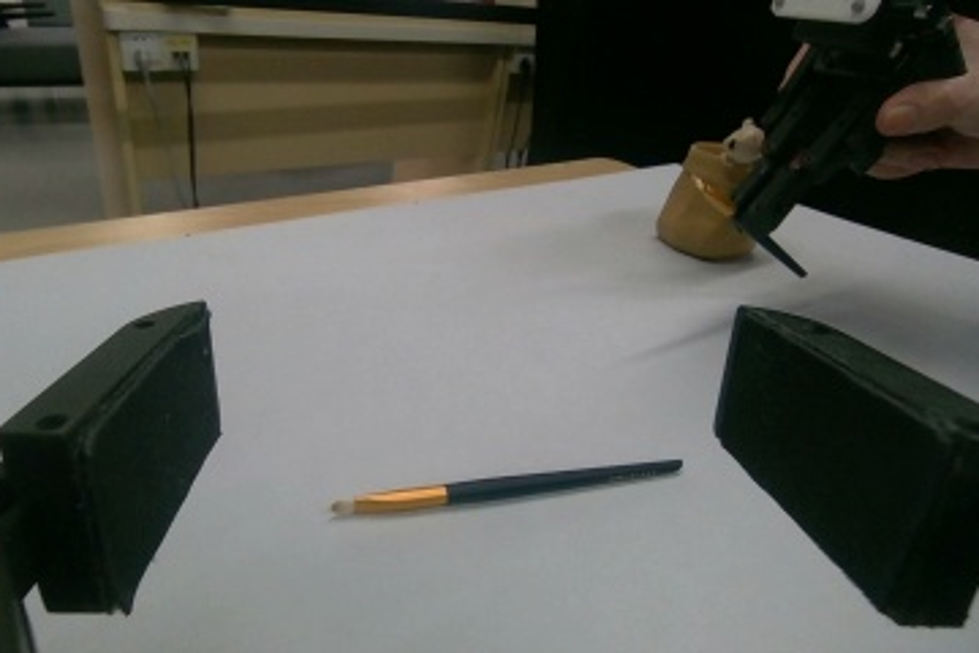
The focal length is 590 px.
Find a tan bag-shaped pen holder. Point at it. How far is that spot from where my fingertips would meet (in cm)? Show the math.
Where the fingertips would meet: at (460, 336), depth ~ 11.2 cm
Tan bag-shaped pen holder: at (697, 229), depth ~ 46.2 cm
Ahead = object depth - fingertip depth = 46.2 - 11.2 = 35.0 cm
Right of the fingertips ~ 21.8 cm
Down from the fingertips ~ -7.8 cm
Distance = sqrt(ahead**2 + right**2 + down**2) = sqrt(35.0**2 + 21.8**2 + (-7.8)**2) = 42.0 cm
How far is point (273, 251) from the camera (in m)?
0.411
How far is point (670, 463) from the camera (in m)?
0.256
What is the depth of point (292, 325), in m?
0.333
